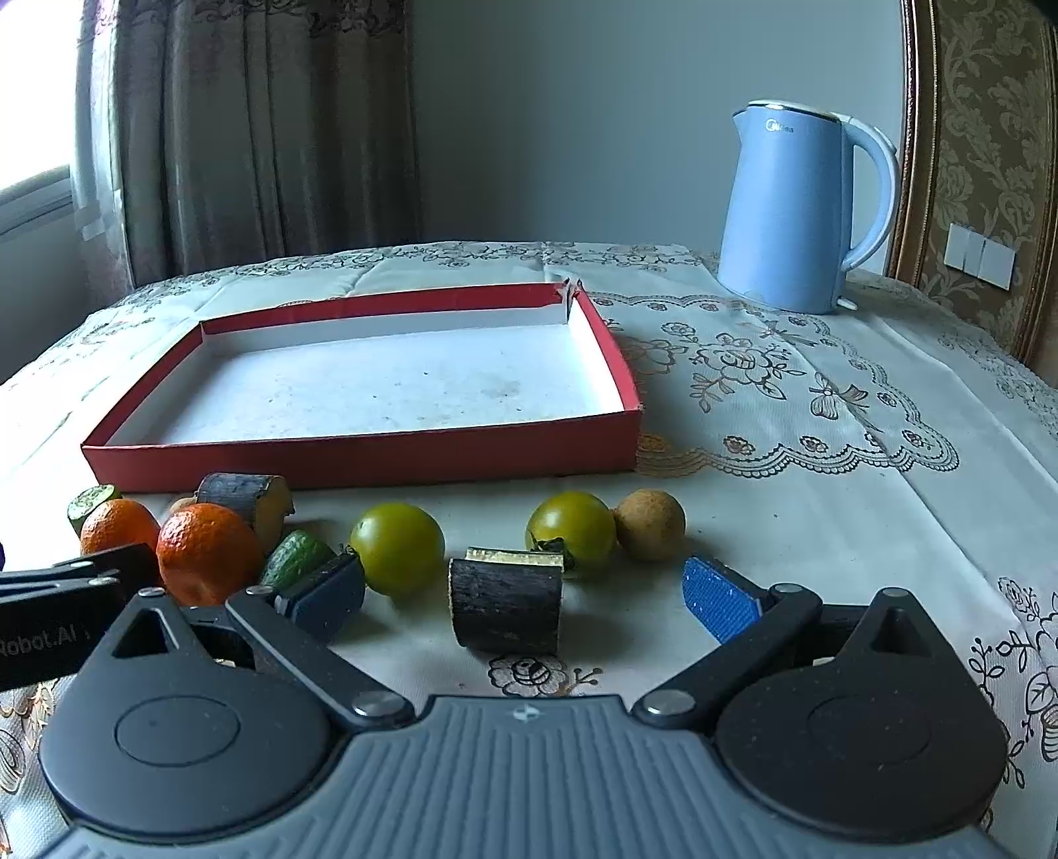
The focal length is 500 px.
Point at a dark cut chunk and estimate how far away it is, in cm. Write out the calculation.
Location: (506, 605)
Endpoints: (450, 599), (560, 605)
Span in the image = sqrt((560 - 450)^2 + (605 - 599)^2) = 110 px
Real span: about 3.4 cm
Distance from the camera = focal length * real span / span in the image = 500 * 3.4 / 110 = 15.5 cm
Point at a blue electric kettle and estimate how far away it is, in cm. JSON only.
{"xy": [793, 212], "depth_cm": 42.2}
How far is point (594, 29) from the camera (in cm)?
86.4
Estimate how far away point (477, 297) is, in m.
0.37
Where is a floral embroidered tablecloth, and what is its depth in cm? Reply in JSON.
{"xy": [827, 462], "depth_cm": 24.8}
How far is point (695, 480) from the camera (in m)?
0.24
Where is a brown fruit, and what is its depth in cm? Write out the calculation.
Location: (649, 523)
Endpoints: (642, 489), (660, 560)
Span in the image = sqrt((660 - 642)^2 + (560 - 489)^2) = 73 px
Real span: about 2.9 cm
Distance from the camera = focal length * real span / span in the image = 500 * 2.9 / 73 = 19.9 cm
